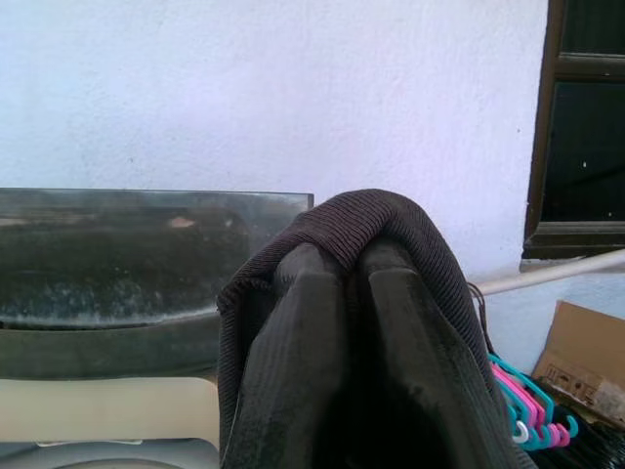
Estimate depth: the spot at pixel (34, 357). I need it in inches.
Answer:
Its depth is about 13.0 in.
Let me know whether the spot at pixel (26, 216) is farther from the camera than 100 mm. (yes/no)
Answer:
yes
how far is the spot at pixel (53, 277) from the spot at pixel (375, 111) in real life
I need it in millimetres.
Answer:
Best guess: 436 mm.
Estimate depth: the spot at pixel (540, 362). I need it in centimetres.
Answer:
About 66.3 cm from the camera.
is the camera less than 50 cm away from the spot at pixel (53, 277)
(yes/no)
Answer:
yes
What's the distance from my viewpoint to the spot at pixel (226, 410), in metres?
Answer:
Close to 0.099 m.
